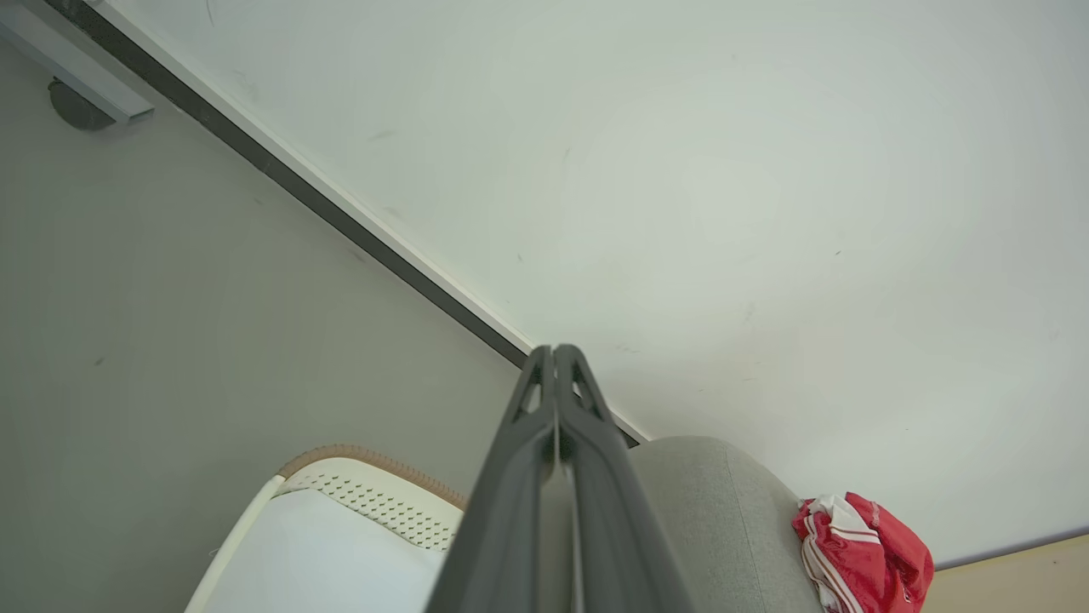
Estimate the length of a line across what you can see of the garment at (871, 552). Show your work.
Physical size: about 16.6 cm
Edge pixels: (801, 552), (929, 552)
Apparent size = 929 - 801 = 128 px
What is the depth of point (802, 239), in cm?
65.5
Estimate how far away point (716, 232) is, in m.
0.663
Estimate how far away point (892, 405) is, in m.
0.869
